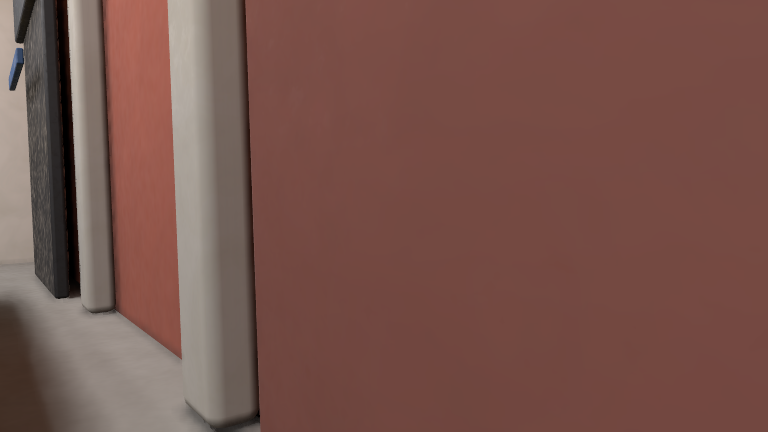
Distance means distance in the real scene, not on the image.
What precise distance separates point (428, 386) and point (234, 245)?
92.2 cm

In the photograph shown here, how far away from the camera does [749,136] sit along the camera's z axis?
1.024 ft

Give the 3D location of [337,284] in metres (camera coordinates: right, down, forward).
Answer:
(-0.057, 0.084, 0.680)

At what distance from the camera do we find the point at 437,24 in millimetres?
515

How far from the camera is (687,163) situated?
13.38 inches

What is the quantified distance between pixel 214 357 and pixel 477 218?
1054 millimetres

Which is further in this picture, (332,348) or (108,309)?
(108,309)

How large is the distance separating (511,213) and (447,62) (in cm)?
15.6

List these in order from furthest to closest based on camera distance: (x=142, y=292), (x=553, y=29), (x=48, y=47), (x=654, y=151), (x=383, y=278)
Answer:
(x=48, y=47) → (x=142, y=292) → (x=383, y=278) → (x=553, y=29) → (x=654, y=151)

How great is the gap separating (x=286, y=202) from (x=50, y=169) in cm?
314.7

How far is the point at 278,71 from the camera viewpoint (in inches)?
30.92

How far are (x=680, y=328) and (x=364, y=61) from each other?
416 mm

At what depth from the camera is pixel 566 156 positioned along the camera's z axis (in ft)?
1.342

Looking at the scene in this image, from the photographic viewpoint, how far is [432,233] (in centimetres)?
53.4

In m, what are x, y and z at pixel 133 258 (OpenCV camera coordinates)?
(-1.162, 0.197, 2.562)

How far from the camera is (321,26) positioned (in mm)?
685

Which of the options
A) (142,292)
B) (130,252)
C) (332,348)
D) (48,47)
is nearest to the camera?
(332,348)

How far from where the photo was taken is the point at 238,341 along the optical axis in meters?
1.376

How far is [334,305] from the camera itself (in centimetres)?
68.8

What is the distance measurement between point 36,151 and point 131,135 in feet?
6.329

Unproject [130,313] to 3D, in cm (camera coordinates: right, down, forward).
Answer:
(-122.3, 47.1, 266.5)

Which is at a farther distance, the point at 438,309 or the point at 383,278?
the point at 383,278
